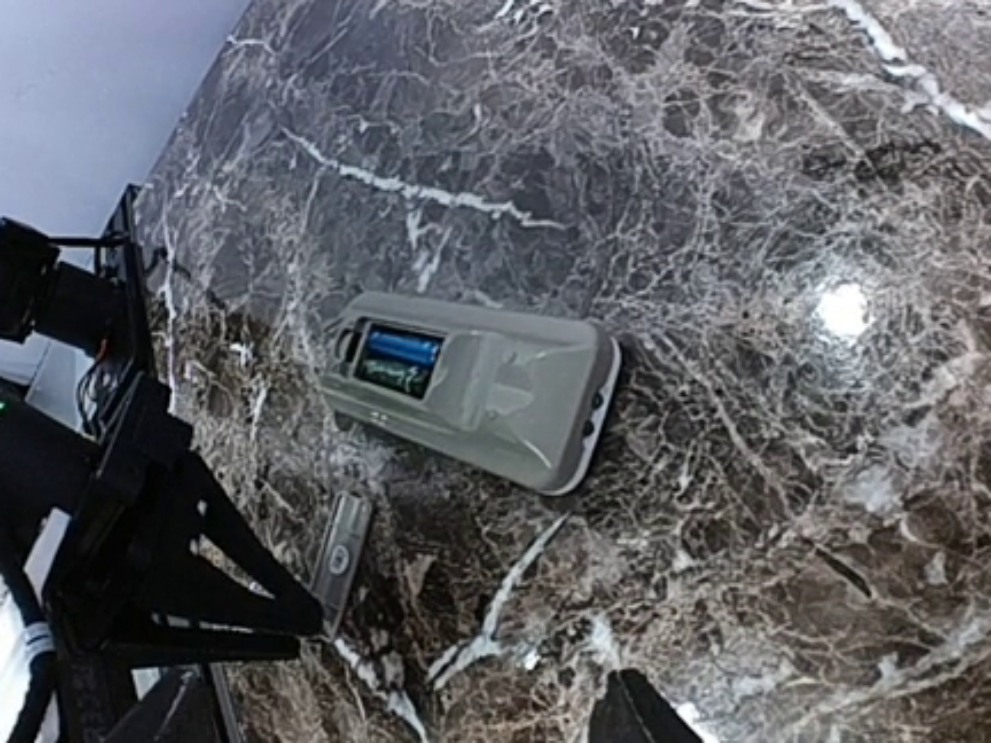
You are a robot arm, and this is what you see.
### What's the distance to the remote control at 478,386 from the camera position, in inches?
9.0 in

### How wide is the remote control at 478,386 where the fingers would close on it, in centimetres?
4.8 cm

